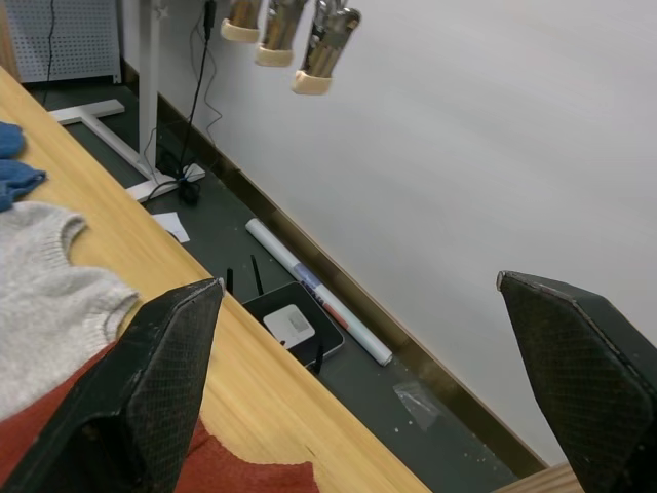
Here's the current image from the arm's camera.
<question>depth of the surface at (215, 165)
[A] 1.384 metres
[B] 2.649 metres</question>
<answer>[A]</answer>
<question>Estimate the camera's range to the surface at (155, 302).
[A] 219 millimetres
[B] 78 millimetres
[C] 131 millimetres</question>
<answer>[B]</answer>
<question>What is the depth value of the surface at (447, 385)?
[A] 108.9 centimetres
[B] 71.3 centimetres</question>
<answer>[A]</answer>
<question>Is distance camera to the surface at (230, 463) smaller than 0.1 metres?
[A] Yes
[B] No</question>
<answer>[B]</answer>
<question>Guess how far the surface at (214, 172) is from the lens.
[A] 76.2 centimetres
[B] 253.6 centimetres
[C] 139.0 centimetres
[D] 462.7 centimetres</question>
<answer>[C]</answer>
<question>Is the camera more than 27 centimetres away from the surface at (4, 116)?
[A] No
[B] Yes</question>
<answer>[B]</answer>
